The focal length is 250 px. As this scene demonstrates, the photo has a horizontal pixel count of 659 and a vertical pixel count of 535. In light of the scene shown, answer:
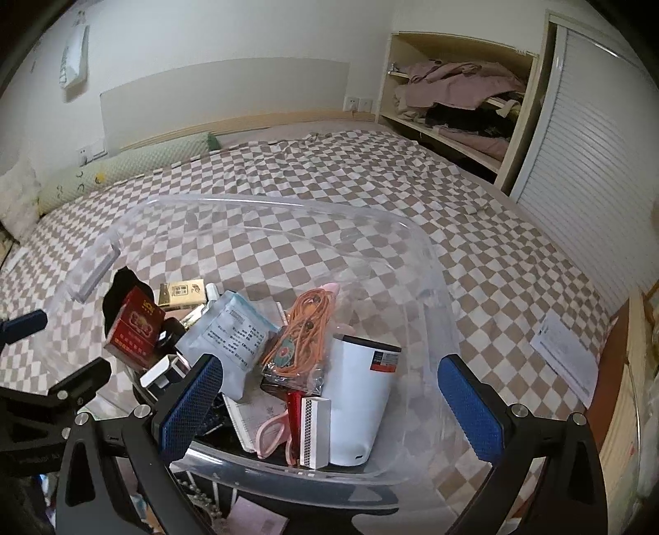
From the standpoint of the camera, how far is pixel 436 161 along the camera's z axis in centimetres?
85.5

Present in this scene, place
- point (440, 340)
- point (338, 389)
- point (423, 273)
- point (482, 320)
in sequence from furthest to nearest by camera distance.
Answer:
point (482, 320), point (423, 273), point (338, 389), point (440, 340)

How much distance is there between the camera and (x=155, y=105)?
0.665 metres

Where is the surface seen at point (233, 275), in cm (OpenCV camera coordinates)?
(-18.4, -1.4, 45.3)

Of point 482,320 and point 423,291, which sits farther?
point 482,320

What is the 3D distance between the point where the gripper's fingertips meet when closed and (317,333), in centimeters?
10.6

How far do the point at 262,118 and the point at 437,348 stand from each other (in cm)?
120.0

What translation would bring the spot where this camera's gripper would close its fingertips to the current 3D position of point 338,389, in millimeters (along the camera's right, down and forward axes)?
(5, 54, 72)

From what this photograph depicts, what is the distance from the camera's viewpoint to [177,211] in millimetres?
281

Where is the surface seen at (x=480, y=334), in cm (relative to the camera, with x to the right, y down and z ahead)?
(26.6, 9.2, 39.3)

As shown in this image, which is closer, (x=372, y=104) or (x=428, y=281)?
(x=428, y=281)

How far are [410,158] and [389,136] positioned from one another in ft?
0.886

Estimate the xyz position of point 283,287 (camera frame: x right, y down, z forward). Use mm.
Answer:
(-84, 7, 445)

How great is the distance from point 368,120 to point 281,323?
1356 millimetres

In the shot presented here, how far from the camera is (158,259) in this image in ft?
1.503

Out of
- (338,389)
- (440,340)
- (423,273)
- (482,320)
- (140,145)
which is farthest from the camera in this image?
(140,145)

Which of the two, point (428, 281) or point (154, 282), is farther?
point (154, 282)

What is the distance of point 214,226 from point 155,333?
0.154 metres

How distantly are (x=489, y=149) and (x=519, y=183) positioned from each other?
9.70 inches

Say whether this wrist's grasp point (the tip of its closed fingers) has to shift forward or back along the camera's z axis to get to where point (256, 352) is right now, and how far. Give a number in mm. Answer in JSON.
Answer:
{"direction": "forward", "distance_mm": 87}

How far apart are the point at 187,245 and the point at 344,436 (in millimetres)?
492

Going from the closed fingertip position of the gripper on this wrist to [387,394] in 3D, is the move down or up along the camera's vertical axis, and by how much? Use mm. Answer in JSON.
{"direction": "down", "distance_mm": 64}

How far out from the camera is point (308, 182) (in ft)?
2.317

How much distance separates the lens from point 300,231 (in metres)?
0.289

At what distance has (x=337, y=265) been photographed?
1.605 ft

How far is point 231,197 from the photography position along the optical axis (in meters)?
0.275

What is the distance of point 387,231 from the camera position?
0.265 metres
